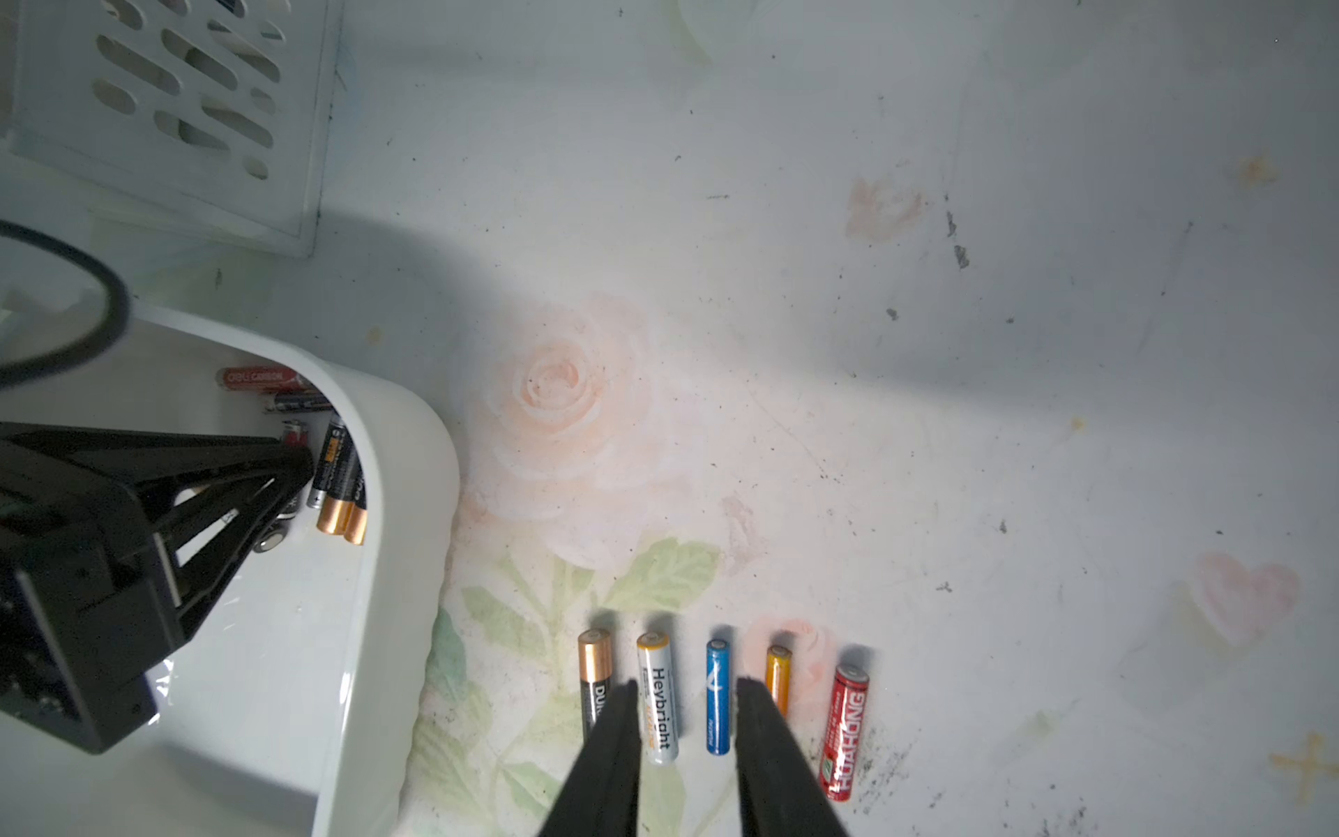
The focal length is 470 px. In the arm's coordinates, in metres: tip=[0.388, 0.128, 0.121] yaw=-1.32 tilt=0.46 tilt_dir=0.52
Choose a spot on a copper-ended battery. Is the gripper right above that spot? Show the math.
Copper-ended battery: pixel (778, 655)
Going straight down, the gripper lands at: (707, 548)
Offset right in the image ≈ 0.031 m
Offset up in the image ≈ -0.038 m
Image right, in the arm's axes = (cos(yaw), sin(yaw)) = (cos(-1.32), sin(-1.32)) = (0.248, -0.969)
Image up, in the arm's axes = (-sin(yaw), cos(yaw)) = (0.969, 0.248)
Move = offset right × image right + offset up × image up = 0.031 × (0.248, -0.969) + (-0.038) × (0.969, 0.248) = (-0.029, -0.039) m
Goal = tip + move = (0.388, 0.128) + (-0.029, -0.039) = (0.359, 0.089) m
Length of the move = √((-0.029)² + (-0.039)²) = 0.049 m
Lined up (within 0.02 m)? 0.049 ≥ 0.02, so no
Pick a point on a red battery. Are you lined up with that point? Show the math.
Red battery: pixel (853, 681)
Going straight down, the gripper lands at: (707, 548)
Offset right in the image ≈ 0.060 m
Offset up in the image ≈ -0.044 m
Image right, in the arm's axes = (cos(yaw), sin(yaw)) = (cos(-1.32), sin(-1.32)) = (0.248, -0.969)
Image up, in the arm's axes = (-sin(yaw), cos(yaw)) = (0.969, 0.248)
Move = offset right × image right + offset up × image up = 0.060 × (0.248, -0.969) + (-0.044) × (0.969, 0.248) = (-0.028, -0.069) m
Goal = tip + move = (0.388, 0.128) + (-0.028, -0.069) = (0.360, 0.059) m
Length of the move = √((-0.028)² + (-0.069)²) = 0.074 m
Lined up (within 0.02 m)? 0.074 ≥ 0.02, so no
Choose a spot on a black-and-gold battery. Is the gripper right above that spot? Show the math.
Black-and-gold battery: pixel (337, 507)
Going straight down, the gripper lands at: (707, 548)
Offset right in the image ≈ -0.161 m
Offset up in the image ≈ 0.015 m
Image right, in the arm's axes = (cos(yaw), sin(yaw)) = (cos(-1.32), sin(-1.32)) = (0.248, -0.969)
Image up, in the arm's axes = (-sin(yaw), cos(yaw)) = (0.969, 0.248)
Move = offset right × image right + offset up × image up = -0.161 × (0.248, -0.969) + 0.015 × (0.969, 0.248) = (-0.025, 0.160) m
Goal = tip + move = (0.388, 0.128) + (-0.025, 0.160) = (0.363, 0.288) m
Length of the move = √((-0.025)² + 0.160²) = 0.162 m
Lined up (within 0.02 m)? 0.162 ≥ 0.02, so no
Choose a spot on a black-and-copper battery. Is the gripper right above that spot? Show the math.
Black-and-copper battery: pixel (593, 643)
Going straight down, the gripper lands at: (707, 548)
Offset right in the image ≈ -0.047 m
Offset up in the image ≈ -0.037 m
Image right, in the arm's axes = (cos(yaw), sin(yaw)) = (cos(-1.32), sin(-1.32)) = (0.248, -0.969)
Image up, in the arm's axes = (-sin(yaw), cos(yaw)) = (0.969, 0.248)
Move = offset right × image right + offset up × image up = -0.047 × (0.248, -0.969) + (-0.037) × (0.969, 0.248) = (-0.048, 0.036) m
Goal = tip + move = (0.388, 0.128) + (-0.048, 0.036) = (0.340, 0.164) m
Length of the move = √((-0.048)² + 0.036²) = 0.060 m
Lined up (within 0.02 m)? 0.060 ≥ 0.02, so no
